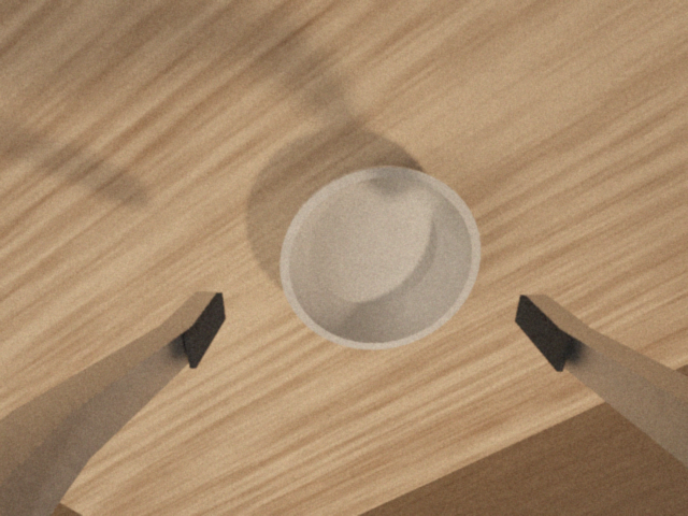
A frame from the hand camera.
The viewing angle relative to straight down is 25 deg.
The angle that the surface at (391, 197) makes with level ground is 0 deg.
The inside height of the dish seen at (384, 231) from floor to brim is 2 centimeters.
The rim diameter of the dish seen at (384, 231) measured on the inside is 9 centimeters.
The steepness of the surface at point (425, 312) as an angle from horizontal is 74 deg.
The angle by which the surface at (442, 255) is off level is 53 deg.
